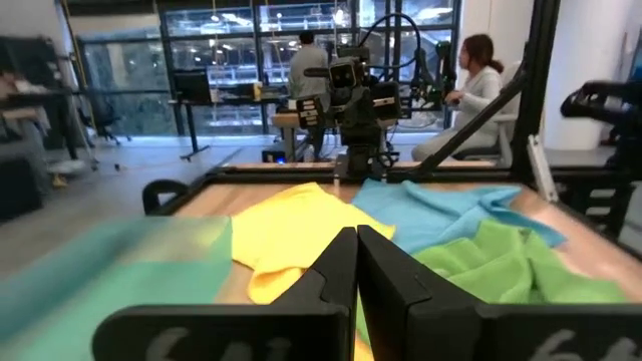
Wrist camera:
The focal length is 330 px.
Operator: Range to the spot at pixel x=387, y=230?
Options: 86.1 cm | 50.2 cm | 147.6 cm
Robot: 50.2 cm
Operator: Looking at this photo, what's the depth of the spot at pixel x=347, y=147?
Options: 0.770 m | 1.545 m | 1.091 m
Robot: 0.770 m
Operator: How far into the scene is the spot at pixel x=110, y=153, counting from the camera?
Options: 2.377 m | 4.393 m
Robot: 4.393 m
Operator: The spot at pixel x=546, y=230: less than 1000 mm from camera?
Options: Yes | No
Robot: Yes
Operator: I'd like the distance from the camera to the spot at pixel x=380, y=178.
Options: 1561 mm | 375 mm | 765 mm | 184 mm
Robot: 765 mm
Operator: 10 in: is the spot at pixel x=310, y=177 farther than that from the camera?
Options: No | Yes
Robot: Yes
